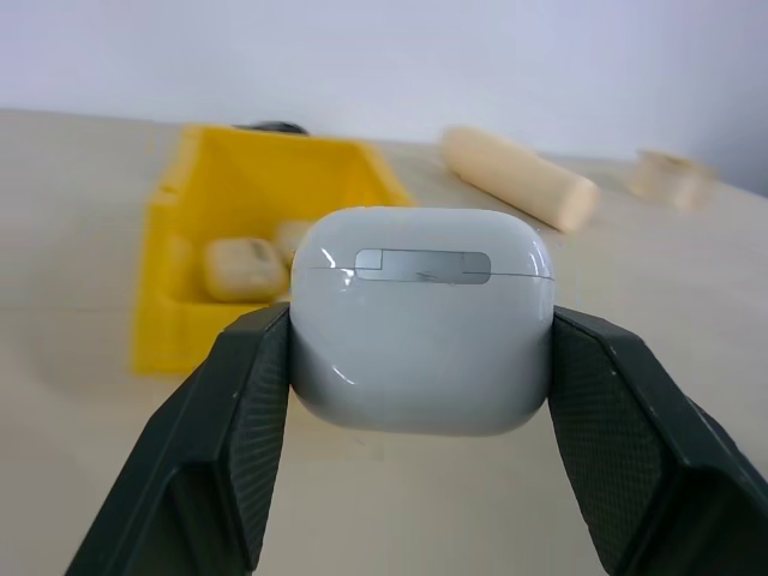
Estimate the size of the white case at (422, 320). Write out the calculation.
Real size ≈ 4.9 cm
Edges: (290, 316), (549, 325)
Size in pixels = sqrt((549 - 290)^2 + (325 - 316)^2) = 259 px
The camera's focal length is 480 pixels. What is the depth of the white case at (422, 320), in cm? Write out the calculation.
Depth = focal length * real size / size in pixels = 480 * 4.9 / 259 = 9.1 cm
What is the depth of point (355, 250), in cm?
8.7
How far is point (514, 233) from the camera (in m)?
0.09
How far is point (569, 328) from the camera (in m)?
0.09
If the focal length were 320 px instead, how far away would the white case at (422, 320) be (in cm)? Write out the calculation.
Depth = focal length * real size / size in pixels = 320 * 4.9 / 259 = 6.1 cm
